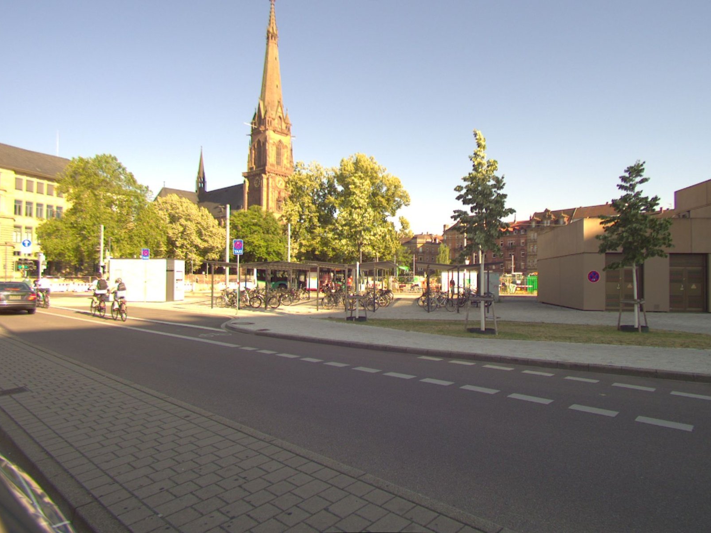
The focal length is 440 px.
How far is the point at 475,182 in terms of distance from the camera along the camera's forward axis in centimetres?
1341

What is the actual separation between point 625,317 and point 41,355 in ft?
67.7

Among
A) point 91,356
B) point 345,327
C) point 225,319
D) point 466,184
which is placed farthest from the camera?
point 225,319

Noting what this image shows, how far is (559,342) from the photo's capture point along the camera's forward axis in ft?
35.2

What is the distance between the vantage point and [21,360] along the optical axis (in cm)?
740

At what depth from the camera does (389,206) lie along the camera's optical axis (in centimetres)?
6770

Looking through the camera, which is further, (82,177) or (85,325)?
(82,177)

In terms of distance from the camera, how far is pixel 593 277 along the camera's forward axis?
70.5 feet

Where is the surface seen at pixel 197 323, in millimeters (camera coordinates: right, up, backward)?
(-5534, -1941, -15852)

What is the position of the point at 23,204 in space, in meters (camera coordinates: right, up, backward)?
(-57.18, 10.47, -79.35)

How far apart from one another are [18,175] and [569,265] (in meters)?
89.5

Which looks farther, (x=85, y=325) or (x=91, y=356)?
(x=85, y=325)

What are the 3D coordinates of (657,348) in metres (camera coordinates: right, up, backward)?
(6.97, -1.83, -9.90)

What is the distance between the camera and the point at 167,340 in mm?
11274

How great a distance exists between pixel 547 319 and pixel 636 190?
21.5 ft

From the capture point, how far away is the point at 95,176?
69.8 meters

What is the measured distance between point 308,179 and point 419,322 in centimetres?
5702

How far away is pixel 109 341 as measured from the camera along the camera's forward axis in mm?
11023

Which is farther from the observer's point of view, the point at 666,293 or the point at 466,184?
the point at 666,293

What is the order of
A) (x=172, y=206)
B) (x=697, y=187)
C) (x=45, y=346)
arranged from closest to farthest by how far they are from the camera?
1. (x=45, y=346)
2. (x=697, y=187)
3. (x=172, y=206)

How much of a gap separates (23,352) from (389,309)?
18341 millimetres

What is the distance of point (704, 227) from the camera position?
20732 mm

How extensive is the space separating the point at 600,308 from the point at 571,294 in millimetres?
2181
